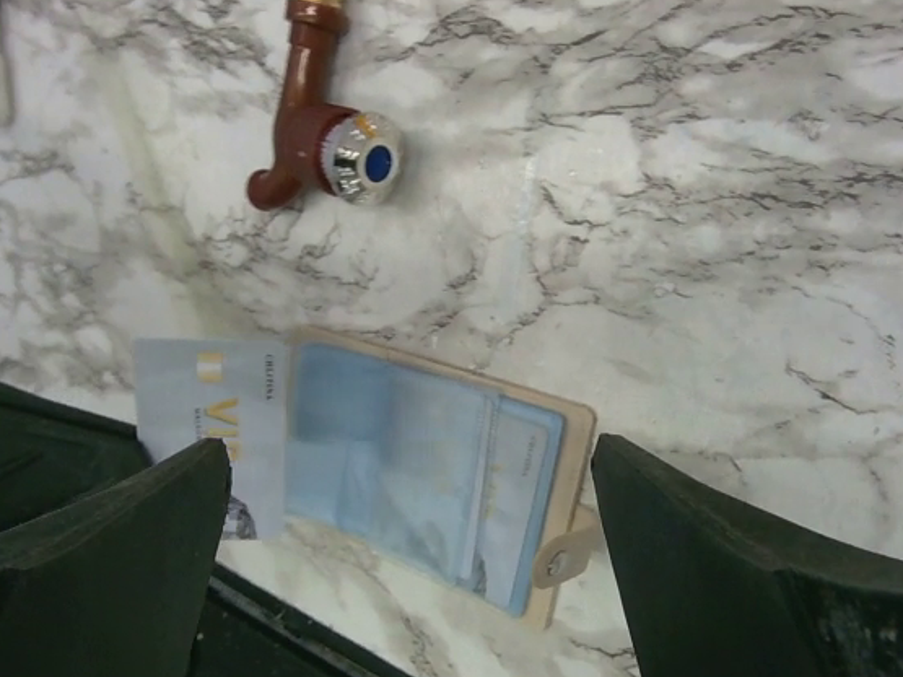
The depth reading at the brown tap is two hundred fifty-seven millimetres.
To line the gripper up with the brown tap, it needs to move thirty-two millimetres to the left.
